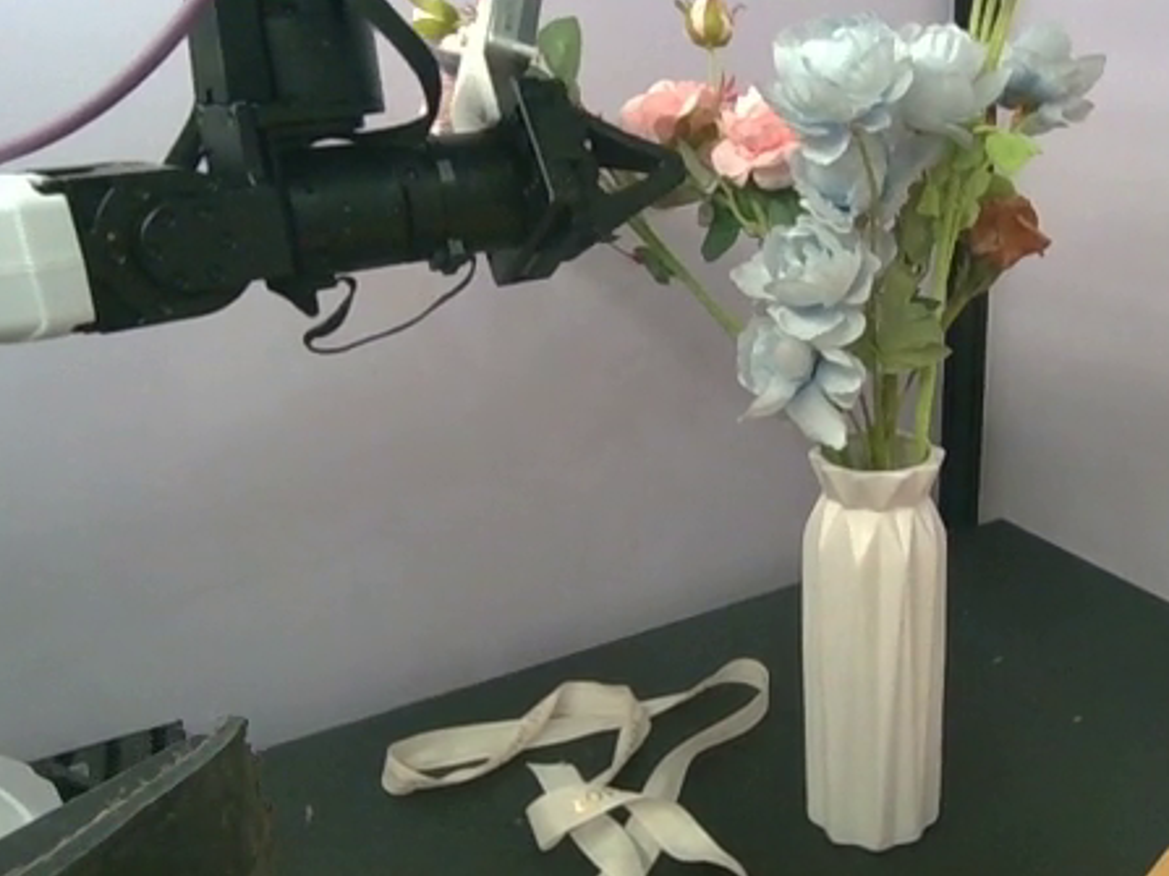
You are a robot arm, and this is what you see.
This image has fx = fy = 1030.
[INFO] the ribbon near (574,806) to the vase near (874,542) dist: 25.0cm
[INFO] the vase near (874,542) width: 7.7cm
